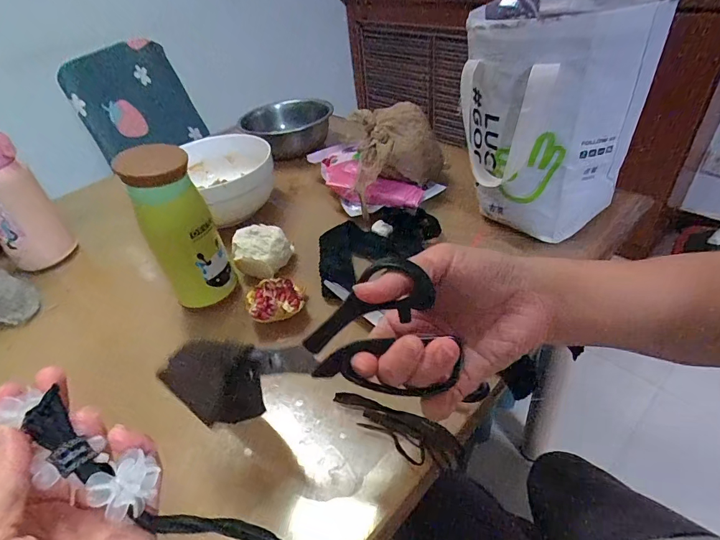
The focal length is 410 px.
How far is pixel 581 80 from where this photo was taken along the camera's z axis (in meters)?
0.39

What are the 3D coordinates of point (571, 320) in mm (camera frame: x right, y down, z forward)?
(130, 31, 251)

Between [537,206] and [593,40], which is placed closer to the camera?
[593,40]

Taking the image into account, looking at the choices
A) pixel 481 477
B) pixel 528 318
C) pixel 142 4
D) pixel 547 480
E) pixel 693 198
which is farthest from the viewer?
pixel 693 198

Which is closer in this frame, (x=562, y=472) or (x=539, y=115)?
(x=539, y=115)

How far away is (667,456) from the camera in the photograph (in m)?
0.91

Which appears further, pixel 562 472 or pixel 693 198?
pixel 693 198

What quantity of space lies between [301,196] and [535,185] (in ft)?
1.25

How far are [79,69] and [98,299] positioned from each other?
2.636 feet

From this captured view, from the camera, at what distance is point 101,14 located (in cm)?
126.0

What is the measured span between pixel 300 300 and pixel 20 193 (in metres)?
0.41

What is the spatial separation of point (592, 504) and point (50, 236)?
2.752 feet

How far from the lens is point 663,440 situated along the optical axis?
91.7 cm

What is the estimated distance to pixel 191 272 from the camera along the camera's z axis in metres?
0.45

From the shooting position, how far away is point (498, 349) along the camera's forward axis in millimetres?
248

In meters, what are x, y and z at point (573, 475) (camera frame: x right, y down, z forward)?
(0.327, 0.315, 0.628)

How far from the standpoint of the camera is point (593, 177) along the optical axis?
18.07 inches

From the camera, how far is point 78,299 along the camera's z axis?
2.063 feet

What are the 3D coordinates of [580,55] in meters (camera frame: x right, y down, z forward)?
(0.203, -0.198, 0.377)

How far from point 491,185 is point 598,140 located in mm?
115

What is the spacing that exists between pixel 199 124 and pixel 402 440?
145.3 centimetres

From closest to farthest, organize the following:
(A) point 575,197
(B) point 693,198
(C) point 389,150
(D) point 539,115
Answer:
(D) point 539,115
(A) point 575,197
(C) point 389,150
(B) point 693,198

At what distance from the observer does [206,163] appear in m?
0.68
